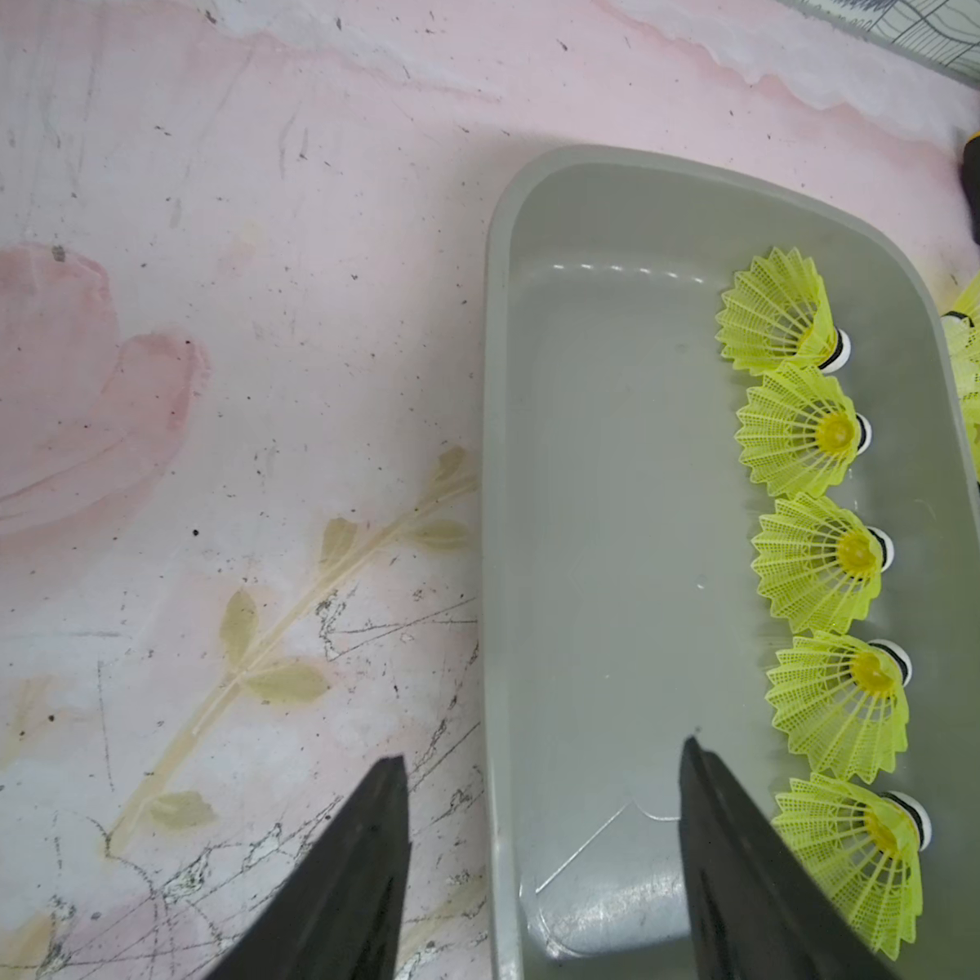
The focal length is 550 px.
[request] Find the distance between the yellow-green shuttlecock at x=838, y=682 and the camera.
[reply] About 29 cm.
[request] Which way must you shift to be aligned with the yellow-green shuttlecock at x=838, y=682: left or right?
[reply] Going by the photo, right.
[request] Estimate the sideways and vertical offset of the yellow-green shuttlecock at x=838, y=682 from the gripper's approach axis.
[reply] Move 15 cm to the right and 13 cm down.
